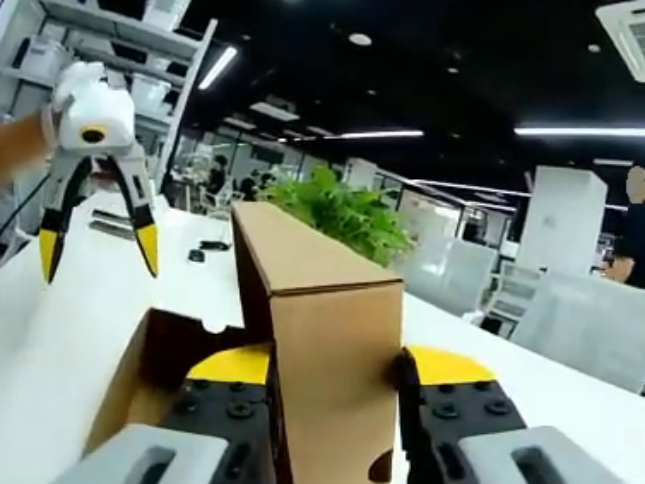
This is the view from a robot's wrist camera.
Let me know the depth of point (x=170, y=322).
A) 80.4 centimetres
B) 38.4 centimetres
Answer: B) 38.4 centimetres
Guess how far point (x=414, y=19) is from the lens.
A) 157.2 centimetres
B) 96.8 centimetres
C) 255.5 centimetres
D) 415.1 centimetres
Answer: C) 255.5 centimetres
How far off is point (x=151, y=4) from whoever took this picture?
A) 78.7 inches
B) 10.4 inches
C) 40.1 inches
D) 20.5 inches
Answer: A) 78.7 inches
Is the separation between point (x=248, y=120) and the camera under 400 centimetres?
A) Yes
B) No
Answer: B) No
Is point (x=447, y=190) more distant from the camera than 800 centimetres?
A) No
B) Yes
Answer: A) No
